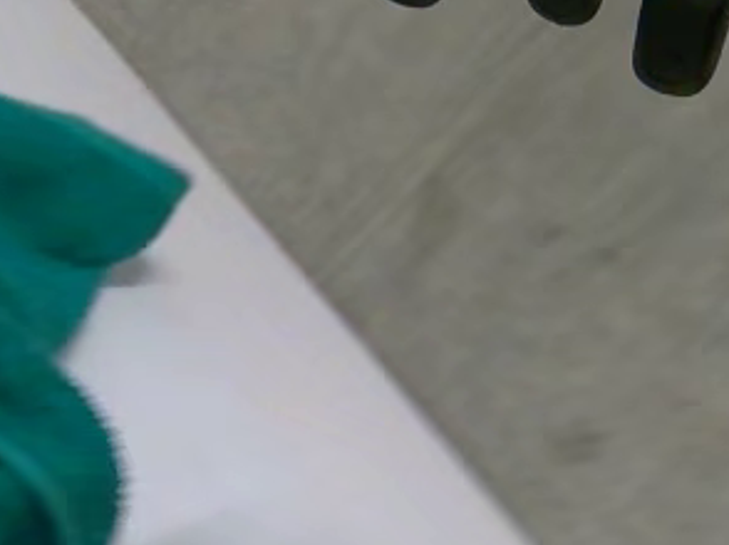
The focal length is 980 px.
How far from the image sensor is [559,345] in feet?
2.084

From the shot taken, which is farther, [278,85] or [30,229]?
[278,85]

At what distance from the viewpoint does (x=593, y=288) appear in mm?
626

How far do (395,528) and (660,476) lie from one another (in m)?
0.180

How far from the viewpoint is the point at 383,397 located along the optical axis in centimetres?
65.7

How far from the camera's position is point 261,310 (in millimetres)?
635

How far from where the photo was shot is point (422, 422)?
66.7cm

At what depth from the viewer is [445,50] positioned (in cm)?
67.4

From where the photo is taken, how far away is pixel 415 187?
2.239ft

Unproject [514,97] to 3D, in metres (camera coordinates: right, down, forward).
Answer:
(0.098, -0.113, 0.651)

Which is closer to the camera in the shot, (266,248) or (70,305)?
(70,305)

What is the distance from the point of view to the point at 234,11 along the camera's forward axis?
0.749m

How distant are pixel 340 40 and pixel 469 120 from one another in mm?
116

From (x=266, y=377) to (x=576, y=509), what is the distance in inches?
8.78

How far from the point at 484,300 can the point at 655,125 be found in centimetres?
15.6

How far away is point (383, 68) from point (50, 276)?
0.996ft

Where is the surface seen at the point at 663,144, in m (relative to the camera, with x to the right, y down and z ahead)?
(0.184, -0.078, 0.609)

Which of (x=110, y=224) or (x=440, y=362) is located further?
(x=440, y=362)

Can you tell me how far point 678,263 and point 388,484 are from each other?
22.4cm

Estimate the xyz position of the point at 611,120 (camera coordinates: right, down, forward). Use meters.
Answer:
(0.155, -0.095, 0.623)

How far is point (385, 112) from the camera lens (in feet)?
2.273
